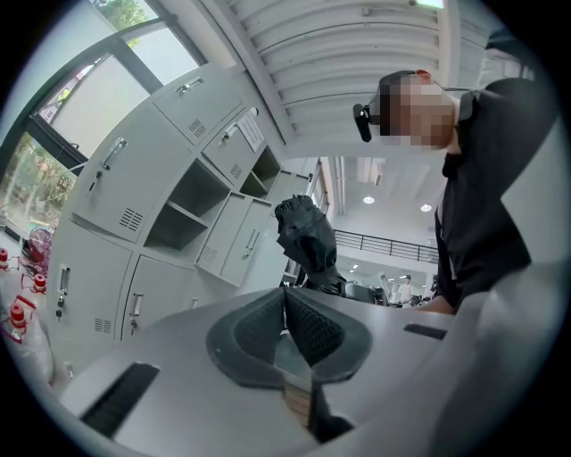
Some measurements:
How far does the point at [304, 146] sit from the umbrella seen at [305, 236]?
About 200.6 cm.
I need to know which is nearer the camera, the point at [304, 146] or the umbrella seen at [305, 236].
The umbrella seen at [305, 236].
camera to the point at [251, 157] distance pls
About 78.3 cm.
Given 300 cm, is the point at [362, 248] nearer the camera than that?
No.
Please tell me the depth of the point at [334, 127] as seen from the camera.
About 154.7 cm.
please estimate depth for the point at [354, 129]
About 145.1 cm.
